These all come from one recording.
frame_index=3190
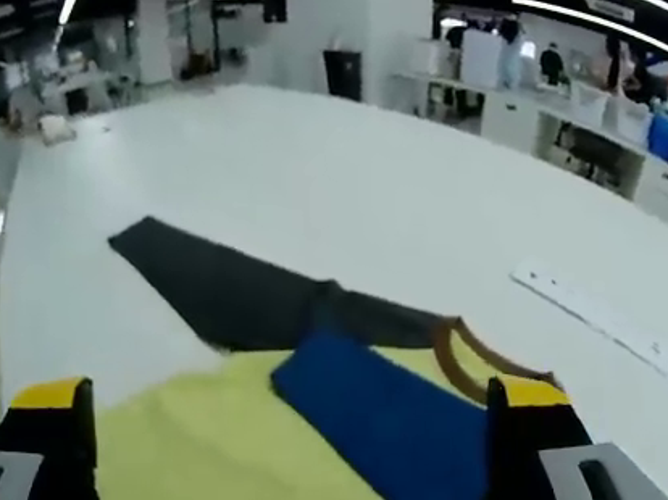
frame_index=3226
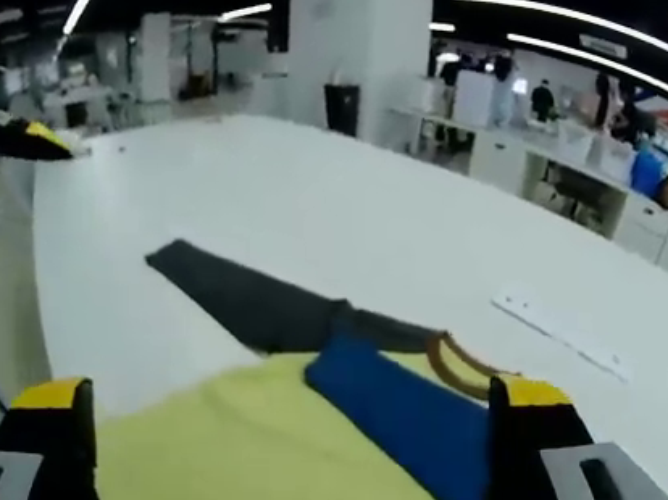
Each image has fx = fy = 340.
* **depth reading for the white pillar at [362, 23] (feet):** 7.9
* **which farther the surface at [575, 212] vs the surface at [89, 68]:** surface at [89, 68]
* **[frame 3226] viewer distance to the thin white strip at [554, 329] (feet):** 1.5
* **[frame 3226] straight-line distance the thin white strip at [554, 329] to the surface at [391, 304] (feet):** 0.9
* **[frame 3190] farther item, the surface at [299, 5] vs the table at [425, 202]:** surface at [299, 5]
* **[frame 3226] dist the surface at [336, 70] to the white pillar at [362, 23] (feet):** 1.7
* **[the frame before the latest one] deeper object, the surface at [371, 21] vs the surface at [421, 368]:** surface at [371, 21]
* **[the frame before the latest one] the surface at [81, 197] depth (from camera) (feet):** 1.8
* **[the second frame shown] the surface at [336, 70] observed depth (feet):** 9.1
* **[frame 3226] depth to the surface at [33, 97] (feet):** 11.8
